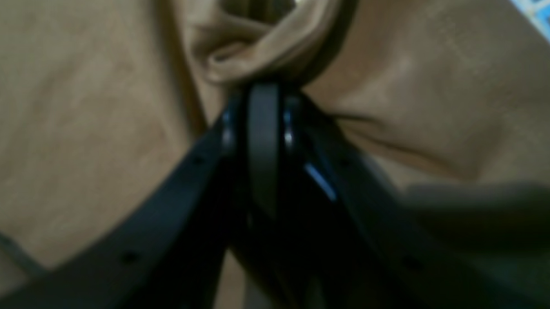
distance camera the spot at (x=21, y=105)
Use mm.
Roughly 139 mm
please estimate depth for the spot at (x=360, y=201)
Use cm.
Roughly 7.2 cm
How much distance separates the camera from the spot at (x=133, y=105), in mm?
Roughly 130 mm
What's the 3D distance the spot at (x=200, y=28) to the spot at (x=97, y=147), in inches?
Roughly 2.4 in
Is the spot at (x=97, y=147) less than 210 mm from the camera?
Yes
